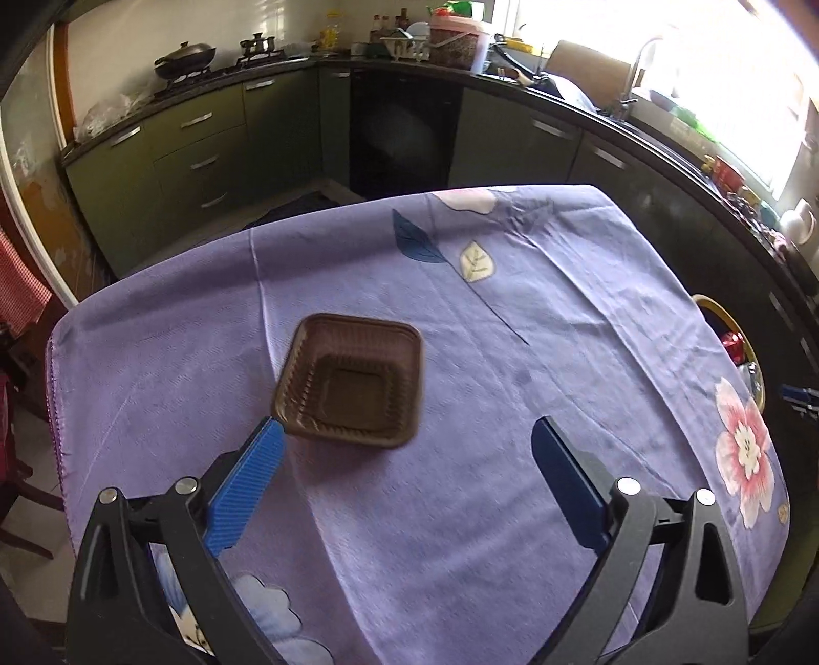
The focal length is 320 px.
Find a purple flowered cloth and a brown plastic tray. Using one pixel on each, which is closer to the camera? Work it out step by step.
Purple flowered cloth: at (439, 548), depth ≈ 12.4 cm
Brown plastic tray: at (351, 377), depth ≈ 17.4 cm
Depths: 12.4 < 17.4
Closer to the camera: purple flowered cloth
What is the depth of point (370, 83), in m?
0.95
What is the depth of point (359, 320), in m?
0.17
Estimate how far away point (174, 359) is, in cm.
16.7
